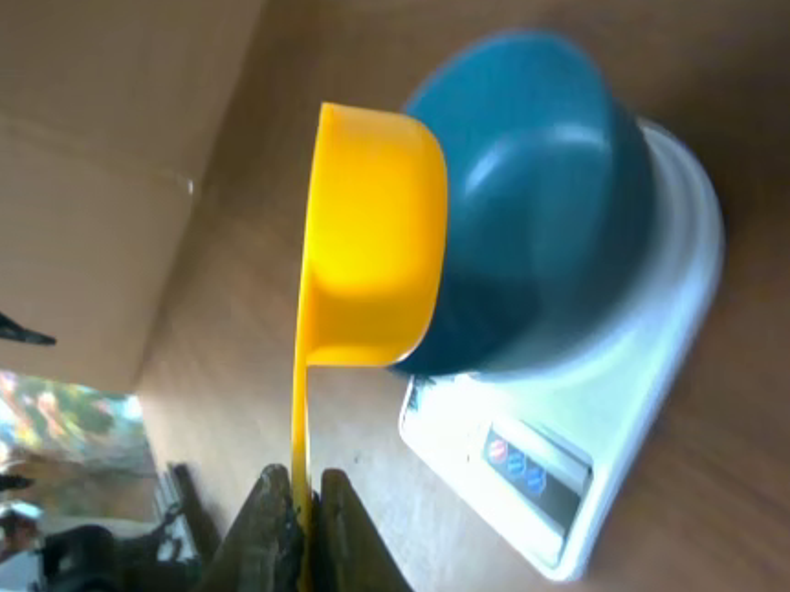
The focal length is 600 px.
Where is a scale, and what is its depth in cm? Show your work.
Location: (528, 435)
Endpoints: (471, 505), (721, 225)
Apparent size = sqrt((721 - 471)**2 + (505 - 225)**2) = 375 px
Actual size ~ 19.2 cm
Distance from the camera = focal length * actual size / apparent size = 600 * 19.2 / 375 = 30.7 cm
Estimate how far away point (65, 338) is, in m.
1.028
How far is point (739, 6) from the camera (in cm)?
29.4
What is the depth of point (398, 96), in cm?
55.1
